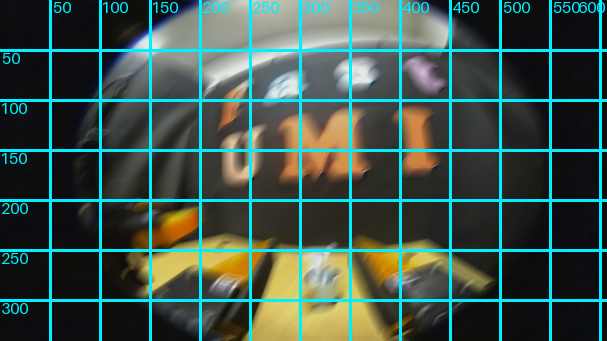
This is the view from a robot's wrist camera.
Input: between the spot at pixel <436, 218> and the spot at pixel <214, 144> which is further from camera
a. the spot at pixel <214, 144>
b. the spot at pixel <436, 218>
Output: a. the spot at pixel <214, 144>
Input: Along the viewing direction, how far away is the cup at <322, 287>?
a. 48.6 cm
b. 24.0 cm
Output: b. 24.0 cm
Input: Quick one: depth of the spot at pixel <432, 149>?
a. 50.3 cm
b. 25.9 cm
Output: a. 50.3 cm
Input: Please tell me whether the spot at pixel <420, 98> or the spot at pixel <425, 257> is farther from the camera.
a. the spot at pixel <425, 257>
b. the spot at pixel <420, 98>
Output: b. the spot at pixel <420, 98>
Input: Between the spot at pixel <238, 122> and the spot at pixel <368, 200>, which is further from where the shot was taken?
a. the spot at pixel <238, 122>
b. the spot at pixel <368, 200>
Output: a. the spot at pixel <238, 122>
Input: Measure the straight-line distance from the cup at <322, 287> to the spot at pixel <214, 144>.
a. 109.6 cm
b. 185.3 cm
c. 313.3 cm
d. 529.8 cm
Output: a. 109.6 cm
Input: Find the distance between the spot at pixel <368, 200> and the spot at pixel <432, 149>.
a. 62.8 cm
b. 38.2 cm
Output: b. 38.2 cm
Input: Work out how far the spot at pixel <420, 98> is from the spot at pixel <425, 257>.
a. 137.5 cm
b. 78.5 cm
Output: b. 78.5 cm
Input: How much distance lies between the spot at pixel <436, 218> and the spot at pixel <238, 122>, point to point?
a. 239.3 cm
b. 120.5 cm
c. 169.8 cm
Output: b. 120.5 cm
